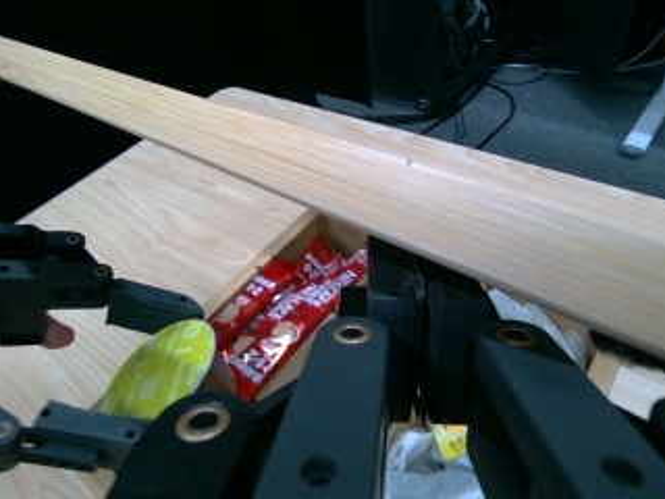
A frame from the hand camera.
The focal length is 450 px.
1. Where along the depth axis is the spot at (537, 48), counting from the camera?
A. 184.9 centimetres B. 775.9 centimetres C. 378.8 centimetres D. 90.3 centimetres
A. 184.9 centimetres
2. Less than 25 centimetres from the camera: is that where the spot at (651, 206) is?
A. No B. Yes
A. No
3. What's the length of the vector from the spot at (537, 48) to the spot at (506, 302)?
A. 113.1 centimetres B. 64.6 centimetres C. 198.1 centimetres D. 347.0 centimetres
C. 198.1 centimetres
